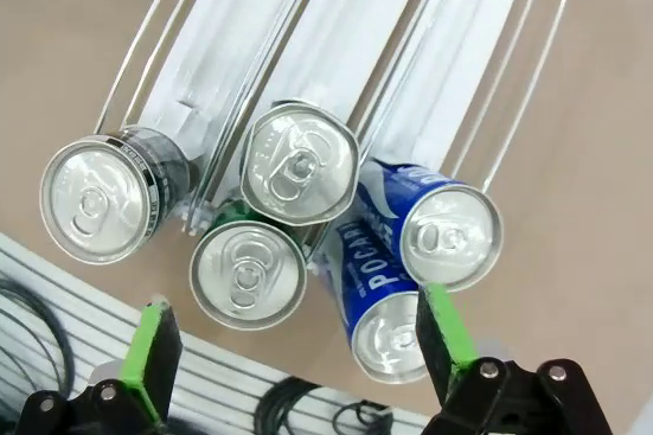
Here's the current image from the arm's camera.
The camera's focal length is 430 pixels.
After turning the image a quarter turn clockwise, would the green can at pixel column 248, row 273 sit above or below the blue can at pixel column 373, row 288?
(1) above
(2) below
Answer: 1
If a robot misplaced the blue can at pixel column 373, row 288 onto the green can at pixel column 248, row 273's location, which direction in the image fixes it, right or left?
(1) left
(2) right
Answer: 2
